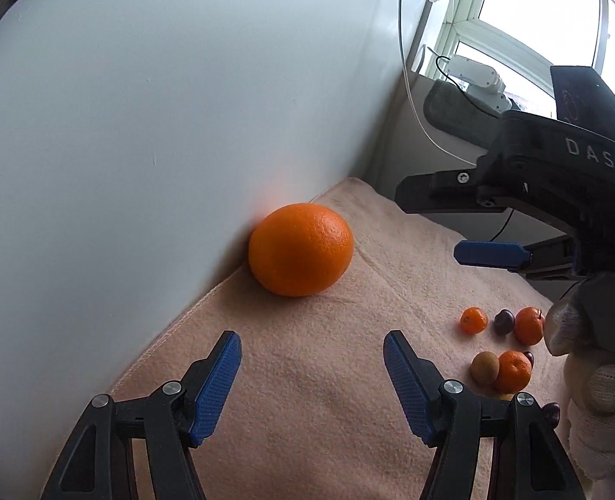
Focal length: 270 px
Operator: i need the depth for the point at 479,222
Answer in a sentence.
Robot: The point at 479,222 has a depth from the camera of 40.4 cm.
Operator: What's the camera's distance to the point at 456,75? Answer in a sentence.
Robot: The camera sees the point at 456,75 at a depth of 36.9 cm.
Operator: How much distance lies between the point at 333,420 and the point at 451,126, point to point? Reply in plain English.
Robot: Straight-line distance, the point at 333,420 to the point at 451,126: 44.7 cm.
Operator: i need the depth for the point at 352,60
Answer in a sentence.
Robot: The point at 352,60 is at a depth of 17.7 cm.
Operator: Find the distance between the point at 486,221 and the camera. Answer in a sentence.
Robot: The camera depth at the point at 486,221 is 39.6 cm.
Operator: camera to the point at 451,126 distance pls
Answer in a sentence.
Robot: Measured from the camera, the point at 451,126 is 36.1 cm away.
